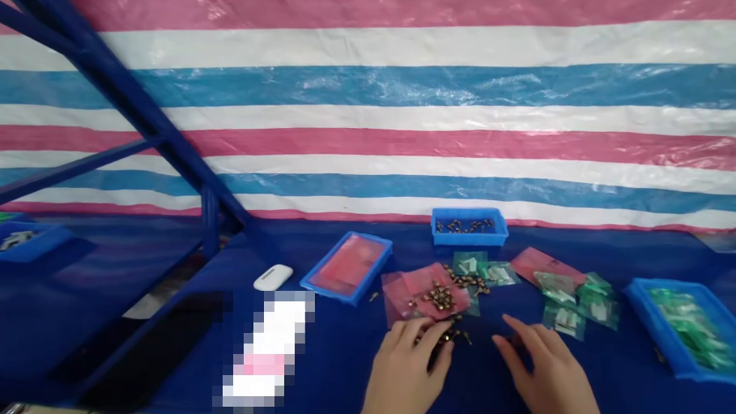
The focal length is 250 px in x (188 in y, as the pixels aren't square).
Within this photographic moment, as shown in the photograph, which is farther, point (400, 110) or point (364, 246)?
point (364, 246)

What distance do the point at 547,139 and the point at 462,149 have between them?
0.15 metres

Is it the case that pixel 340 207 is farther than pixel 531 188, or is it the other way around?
pixel 340 207

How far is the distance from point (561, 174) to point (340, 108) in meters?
0.44

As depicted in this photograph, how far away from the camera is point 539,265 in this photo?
43.2 cm

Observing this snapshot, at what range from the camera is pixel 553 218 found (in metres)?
0.50

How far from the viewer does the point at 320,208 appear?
636 millimetres

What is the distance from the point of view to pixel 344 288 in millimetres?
463

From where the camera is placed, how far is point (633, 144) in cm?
35.1

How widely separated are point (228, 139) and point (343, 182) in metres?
0.23

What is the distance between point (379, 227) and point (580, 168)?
1.526ft

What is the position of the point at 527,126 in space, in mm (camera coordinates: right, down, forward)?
(270, -179, 375)

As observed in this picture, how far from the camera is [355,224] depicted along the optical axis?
0.66 m

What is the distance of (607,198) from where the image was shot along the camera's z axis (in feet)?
1.38

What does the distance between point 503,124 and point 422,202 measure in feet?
0.87

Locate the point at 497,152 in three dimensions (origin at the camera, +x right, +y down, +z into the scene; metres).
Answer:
(0.241, -0.133, 0.431)

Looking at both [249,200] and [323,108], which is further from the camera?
[249,200]

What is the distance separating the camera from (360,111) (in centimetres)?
42.4

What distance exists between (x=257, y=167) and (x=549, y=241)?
2.197ft

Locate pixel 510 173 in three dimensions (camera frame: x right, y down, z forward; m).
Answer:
(0.282, -0.087, 0.458)

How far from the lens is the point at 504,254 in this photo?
57.6 centimetres
